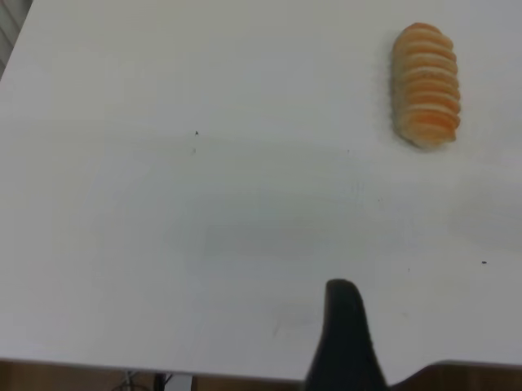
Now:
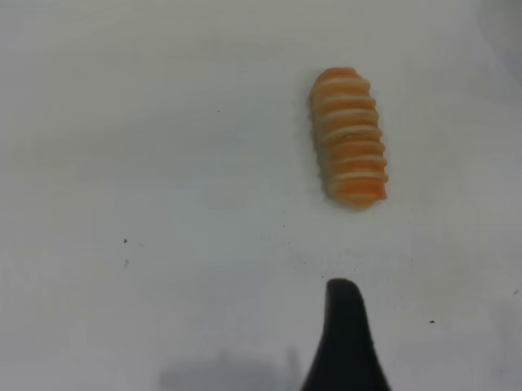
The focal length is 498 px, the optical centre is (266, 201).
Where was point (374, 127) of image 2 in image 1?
[453, 76]
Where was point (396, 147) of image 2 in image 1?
[470, 106]
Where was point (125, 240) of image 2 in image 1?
[196, 133]
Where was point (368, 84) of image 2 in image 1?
[451, 42]
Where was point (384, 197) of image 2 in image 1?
[454, 139]
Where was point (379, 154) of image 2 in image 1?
[455, 98]
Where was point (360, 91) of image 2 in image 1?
[443, 44]
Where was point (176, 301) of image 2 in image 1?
[233, 195]
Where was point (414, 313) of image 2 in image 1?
[470, 252]
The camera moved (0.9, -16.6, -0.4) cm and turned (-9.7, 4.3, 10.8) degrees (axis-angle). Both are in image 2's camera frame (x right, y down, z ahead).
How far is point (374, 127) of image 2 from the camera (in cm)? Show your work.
Same point in image 1: (453, 76)
Lens distortion: small
Without the rotation = (453, 76) rotated by (9.7, -4.3, -10.8) degrees = (387, -45)
Shift in y = -45 − 127 = -172 px
Pixels from centre = -45 − 201 = -246 px
Depth = (focal length × move down − pixels from centre × move ahead) / shift = (498 × (-16.6) − (-246) × (-0.4)) / (-172) = (-8266.8 − 98.4) / (-172) = -8365.2 / (-172) = 48.6 cm
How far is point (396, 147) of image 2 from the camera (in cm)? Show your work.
Same point in image 1: (470, 106)
Lens distortion: small
Without the rotation = (470, 106) rotated by (9.7, -4.3, -10.8) degrees = (408, -16)
Shift in y = -16 − 147 = -163 px
Pixels from centre = -16 − 201 = -217 px
Depth = (focal length × move down − pixels from centre × move ahead) / shift = (498 × (-16.6) − (-217) × (-0.4)) / (-163) = (-8266.8 − 86.8) / (-163) = -8353.6 / (-163) = 51.2 cm
